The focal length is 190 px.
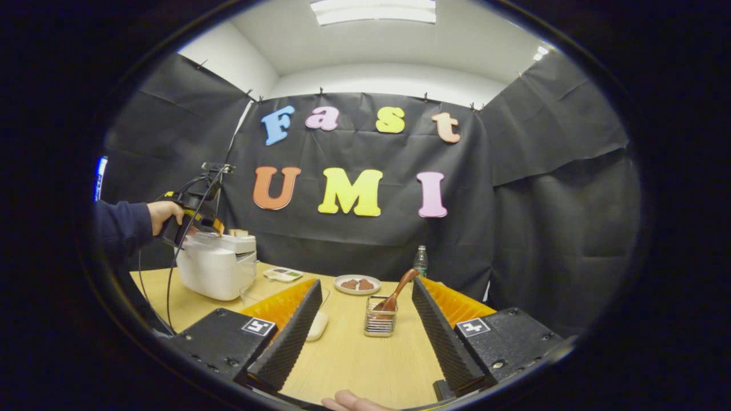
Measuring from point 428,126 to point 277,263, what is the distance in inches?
55.71

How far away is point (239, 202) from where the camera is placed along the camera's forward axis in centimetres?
98.6

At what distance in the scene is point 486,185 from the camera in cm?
102.0

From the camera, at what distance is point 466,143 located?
3.453 feet

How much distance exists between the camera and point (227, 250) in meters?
0.380

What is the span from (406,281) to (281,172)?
101.3 centimetres

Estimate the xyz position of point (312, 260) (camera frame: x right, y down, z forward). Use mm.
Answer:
(-308, 321, 976)

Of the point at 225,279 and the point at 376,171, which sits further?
the point at 376,171

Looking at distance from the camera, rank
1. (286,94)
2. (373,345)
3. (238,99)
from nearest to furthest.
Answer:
1. (373,345)
2. (238,99)
3. (286,94)

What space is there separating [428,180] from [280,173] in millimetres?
919

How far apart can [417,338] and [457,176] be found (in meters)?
1.013

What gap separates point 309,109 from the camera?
1124mm

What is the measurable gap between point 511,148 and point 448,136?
456mm

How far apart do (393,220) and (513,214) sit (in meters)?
0.734

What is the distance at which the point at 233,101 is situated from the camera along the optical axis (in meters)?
0.872

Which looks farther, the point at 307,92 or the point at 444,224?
the point at 307,92

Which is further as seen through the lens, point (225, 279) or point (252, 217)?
point (252, 217)

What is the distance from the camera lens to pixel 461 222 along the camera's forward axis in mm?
1002

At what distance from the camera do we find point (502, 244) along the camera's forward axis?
2.895 ft

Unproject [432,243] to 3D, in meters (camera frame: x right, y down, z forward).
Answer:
(0.373, 0.217, 0.996)

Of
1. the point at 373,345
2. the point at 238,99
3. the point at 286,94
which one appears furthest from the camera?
the point at 286,94

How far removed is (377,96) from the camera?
1.139 m

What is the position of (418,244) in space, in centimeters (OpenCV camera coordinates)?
(29.2, 21.6, 99.1)
